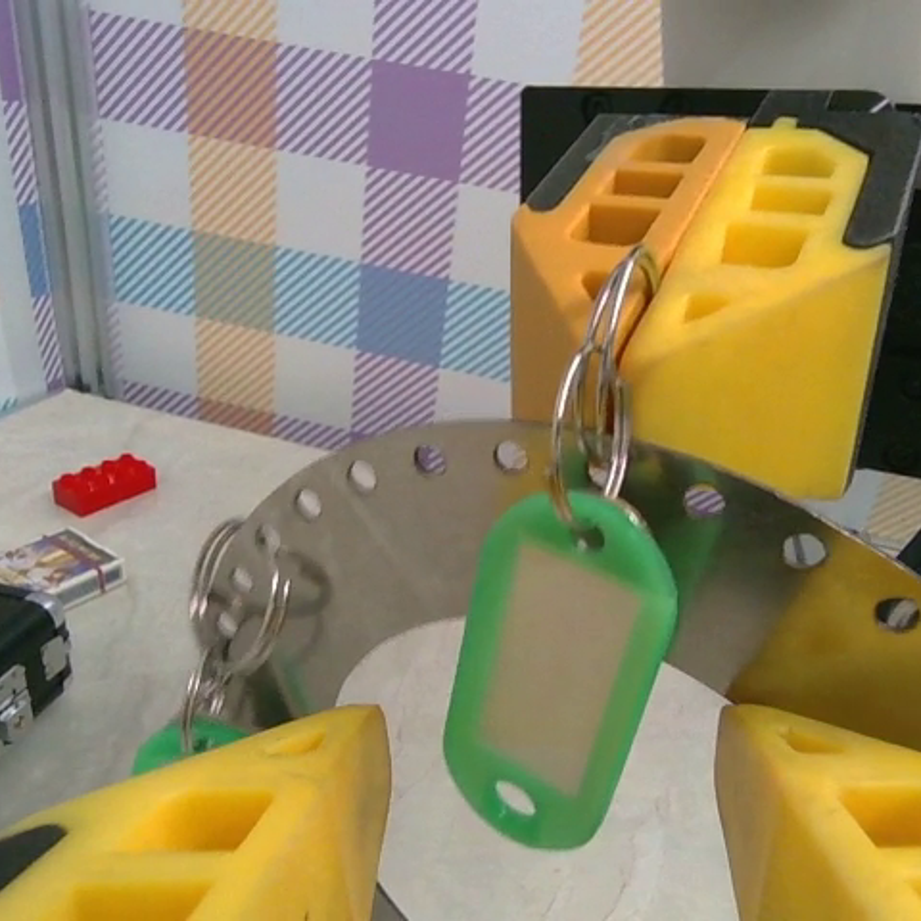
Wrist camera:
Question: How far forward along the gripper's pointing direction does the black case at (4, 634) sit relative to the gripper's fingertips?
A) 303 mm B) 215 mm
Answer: B

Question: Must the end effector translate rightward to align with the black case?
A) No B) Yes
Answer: A

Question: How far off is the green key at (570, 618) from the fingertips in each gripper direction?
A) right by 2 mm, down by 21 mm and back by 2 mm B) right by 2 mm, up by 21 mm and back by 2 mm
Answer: B

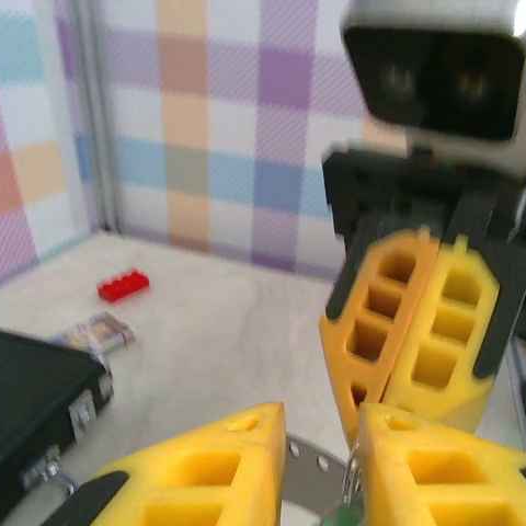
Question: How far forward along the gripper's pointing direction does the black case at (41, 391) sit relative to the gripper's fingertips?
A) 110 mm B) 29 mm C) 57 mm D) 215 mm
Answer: D

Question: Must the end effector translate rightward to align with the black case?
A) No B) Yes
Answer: A

